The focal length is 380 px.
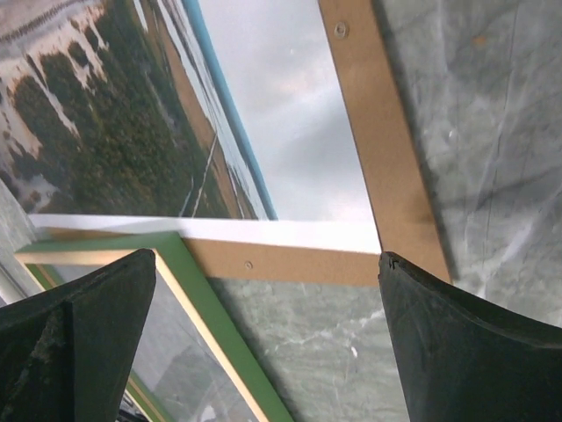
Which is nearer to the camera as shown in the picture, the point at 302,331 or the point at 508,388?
the point at 508,388

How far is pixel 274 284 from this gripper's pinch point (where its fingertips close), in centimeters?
10.0

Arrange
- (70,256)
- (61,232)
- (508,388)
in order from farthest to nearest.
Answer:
(61,232)
(70,256)
(508,388)

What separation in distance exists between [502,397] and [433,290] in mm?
36

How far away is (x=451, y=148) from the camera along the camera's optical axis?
139mm

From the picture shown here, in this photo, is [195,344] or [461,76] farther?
[195,344]

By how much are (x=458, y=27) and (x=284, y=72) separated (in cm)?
6.5

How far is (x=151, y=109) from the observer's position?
0.21 m

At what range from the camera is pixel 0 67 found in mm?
275

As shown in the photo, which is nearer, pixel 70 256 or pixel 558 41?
pixel 558 41

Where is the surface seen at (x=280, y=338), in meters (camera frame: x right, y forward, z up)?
(0.000, 0.278, -0.093)

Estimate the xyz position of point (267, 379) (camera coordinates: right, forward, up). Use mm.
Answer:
(-11, 316, -139)

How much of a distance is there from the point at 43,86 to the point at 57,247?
0.18 meters

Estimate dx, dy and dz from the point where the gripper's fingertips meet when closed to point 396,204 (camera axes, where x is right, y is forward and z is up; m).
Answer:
(0.055, 0.011, 0.021)

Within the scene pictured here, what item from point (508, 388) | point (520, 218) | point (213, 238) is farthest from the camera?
point (213, 238)

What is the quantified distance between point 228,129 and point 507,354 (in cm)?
15.3

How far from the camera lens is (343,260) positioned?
196 mm

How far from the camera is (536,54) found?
0.11 metres

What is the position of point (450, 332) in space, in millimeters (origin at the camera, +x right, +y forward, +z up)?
(39, 86, -28)

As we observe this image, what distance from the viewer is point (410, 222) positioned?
16.2 centimetres

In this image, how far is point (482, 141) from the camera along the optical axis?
0.13m

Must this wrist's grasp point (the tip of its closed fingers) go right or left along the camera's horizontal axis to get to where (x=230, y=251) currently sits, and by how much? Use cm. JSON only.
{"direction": "left", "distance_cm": 2.7}

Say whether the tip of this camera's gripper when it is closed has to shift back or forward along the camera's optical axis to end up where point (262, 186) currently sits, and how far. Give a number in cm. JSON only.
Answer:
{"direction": "forward", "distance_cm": 4.7}

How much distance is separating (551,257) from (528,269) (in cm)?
1.0

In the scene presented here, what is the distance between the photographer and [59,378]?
0.281 ft

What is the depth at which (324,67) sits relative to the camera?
0.474 ft

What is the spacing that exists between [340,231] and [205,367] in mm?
273
